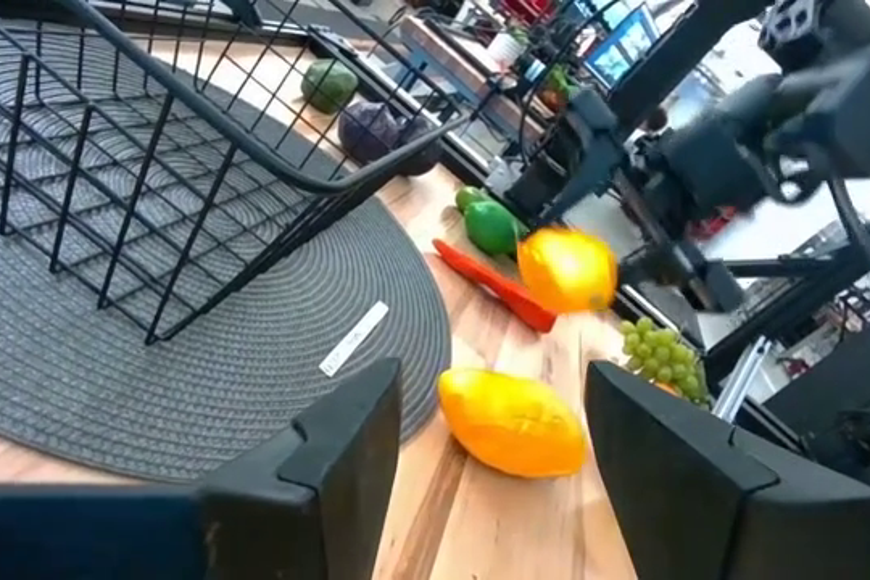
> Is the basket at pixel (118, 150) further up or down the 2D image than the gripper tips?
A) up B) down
A)
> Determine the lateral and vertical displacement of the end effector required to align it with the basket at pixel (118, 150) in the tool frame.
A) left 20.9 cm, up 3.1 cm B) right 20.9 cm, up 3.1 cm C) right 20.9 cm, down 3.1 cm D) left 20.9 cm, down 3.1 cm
A)
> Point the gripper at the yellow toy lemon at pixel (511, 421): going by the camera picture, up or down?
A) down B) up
A)
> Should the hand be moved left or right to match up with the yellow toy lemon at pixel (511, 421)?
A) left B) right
B)
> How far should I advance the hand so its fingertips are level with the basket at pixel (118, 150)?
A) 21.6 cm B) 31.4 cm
A)
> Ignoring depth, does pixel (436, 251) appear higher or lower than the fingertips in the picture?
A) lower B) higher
B)
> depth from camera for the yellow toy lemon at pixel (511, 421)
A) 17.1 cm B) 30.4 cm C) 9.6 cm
B)
